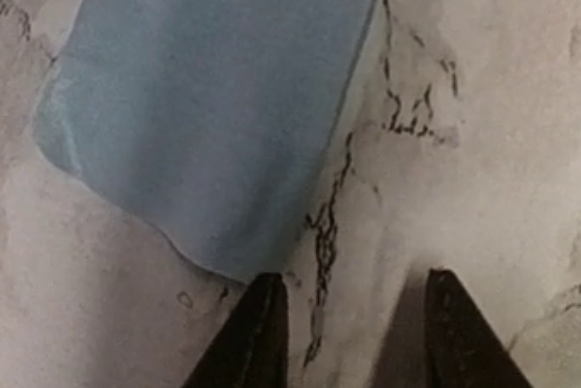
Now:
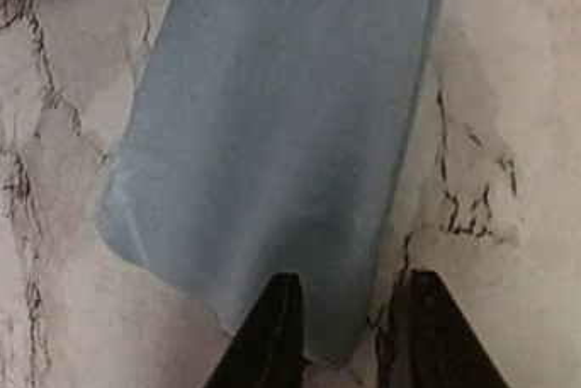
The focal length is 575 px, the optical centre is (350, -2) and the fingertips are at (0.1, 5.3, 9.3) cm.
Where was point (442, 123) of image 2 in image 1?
[387, 24]
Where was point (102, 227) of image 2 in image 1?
[39, 134]
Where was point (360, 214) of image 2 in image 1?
[308, 133]
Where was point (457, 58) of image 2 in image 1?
out of view
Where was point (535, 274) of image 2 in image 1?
[474, 176]
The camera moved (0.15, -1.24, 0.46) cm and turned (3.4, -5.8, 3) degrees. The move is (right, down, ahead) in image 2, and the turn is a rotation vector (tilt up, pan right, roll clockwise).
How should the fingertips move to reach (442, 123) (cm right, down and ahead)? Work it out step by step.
Same point in image 1: (387, 24)
Lens distortion: small
With the camera's turn undone = (387, 24) rotated by (-3.4, 5.8, -3) degrees = (449, 55)
Shift in y = 55 - 123 = -68 px
Pixels from centre = 55 - (-2) = 57 px
Depth = (focal length * move down - pixels from centre * move ahead) / shift = (575 * (-1.24) - 57 * 0.46) / (-68) = (-713 - 26.22) / (-68) = -739.22 / (-68) = 10.9 cm
Right of the camera = (x - centre x) * depth / focal length = (442 - 350) * 10.9 / 575 = 1.7 cm
Down from the camera = (y - centre y) * depth / focal length = (123 - (-2)) * 10.9 / 575 = 2.4 cm
Offset = (right, down, depth) - fingertips = (1.7, 2.4, 10.9) - (0.1, 5.3, 9.3) = (1.6, -2.9, 1.6) cm
Would closing now pinch that exact spot? no
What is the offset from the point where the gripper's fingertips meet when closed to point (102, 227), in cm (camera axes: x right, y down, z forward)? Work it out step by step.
Same point in image 1: (39, 134)
Lens distortion: too large to triangulate
Depth by eye ~ 12.2 cm
Right of the camera ~ -6.0 cm
Down from the camera ~ 5.5 cm
Offset = (right, down, depth) - fingertips = (-6.0, 5.5, 12.2) - (0.1, 5.3, 9.3) = (-6.1, 0.2, 2.9) cm
Would closing now pinch that exact spot? no
